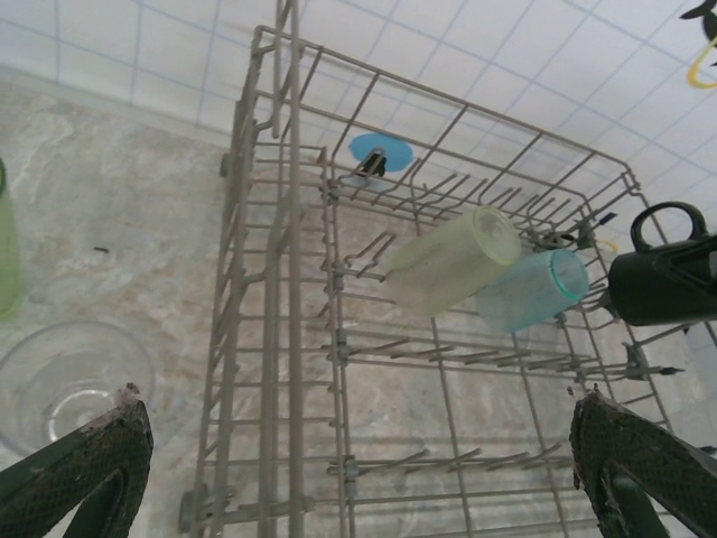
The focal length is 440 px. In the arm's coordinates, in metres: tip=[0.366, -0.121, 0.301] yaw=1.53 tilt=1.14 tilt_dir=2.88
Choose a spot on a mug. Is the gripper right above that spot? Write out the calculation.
Mug: pixel (661, 281)
Spot straight below the gripper: (231, 501)
Offset right in the image ≈ 0.356 m
Offset up in the image ≈ 0.195 m
Image right, in the arm's axes = (cos(yaw), sin(yaw)) = (cos(1.53), sin(1.53)) = (0.041, 0.999)
Image up, in the arm's axes = (-sin(yaw), cos(yaw)) = (-0.999, 0.041)
Move = offset right × image right + offset up × image up = 0.356 × (0.041, 0.999) + 0.195 × (-0.999, 0.041) = (-0.180, 0.364) m
New position = tip + move = (0.366, -0.121) + (-0.180, 0.364) = (0.186, 0.243) m
Distance to move = √((-0.180)² + 0.364²) = 0.406 m
Lined up (within 0.02 m)? 0.406 ≥ 0.02, so no
